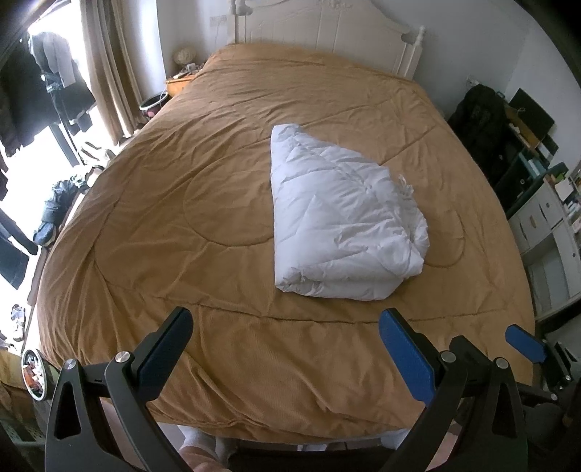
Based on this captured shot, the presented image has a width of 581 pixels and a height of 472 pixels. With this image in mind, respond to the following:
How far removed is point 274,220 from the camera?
1.350ft

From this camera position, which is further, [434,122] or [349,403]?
[434,122]

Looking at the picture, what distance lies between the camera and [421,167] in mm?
606

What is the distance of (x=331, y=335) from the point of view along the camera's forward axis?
1.143 ft

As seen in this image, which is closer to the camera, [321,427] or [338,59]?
[321,427]

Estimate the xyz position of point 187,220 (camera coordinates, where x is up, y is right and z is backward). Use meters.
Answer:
(0.046, -0.214, -0.438)

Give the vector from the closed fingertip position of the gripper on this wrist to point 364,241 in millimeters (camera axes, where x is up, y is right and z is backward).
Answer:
(37, 119, -204)

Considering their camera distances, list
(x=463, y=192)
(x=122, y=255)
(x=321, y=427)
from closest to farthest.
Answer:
(x=321, y=427), (x=122, y=255), (x=463, y=192)

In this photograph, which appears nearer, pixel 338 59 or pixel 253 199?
pixel 253 199

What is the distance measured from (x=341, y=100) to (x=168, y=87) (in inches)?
42.00

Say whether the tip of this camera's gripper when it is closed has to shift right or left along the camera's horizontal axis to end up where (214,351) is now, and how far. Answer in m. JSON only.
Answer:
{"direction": "left", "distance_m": 0.121}

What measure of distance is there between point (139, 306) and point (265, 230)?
0.29m

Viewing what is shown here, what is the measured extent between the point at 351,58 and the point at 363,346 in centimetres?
178.4

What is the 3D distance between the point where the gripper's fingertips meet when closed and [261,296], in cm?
25.6

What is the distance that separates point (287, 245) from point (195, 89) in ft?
3.11

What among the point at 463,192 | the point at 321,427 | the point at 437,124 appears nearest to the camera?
the point at 321,427

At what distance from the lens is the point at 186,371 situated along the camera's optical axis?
295 mm

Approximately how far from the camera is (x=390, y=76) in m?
1.13

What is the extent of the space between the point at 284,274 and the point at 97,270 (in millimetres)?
399

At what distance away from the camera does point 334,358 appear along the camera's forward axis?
328mm

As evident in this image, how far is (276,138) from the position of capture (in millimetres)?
501

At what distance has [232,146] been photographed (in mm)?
578

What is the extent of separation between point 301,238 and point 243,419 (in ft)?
1.03

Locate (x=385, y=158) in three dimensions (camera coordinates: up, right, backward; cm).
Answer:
(25.7, 29.7, -60.3)

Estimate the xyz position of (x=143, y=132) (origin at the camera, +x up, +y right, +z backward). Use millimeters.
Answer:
(391, -513, -597)

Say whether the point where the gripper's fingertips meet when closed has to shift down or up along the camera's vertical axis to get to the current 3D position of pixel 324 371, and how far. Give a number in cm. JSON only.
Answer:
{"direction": "down", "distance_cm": 17.4}

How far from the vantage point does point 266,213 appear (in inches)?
18.21
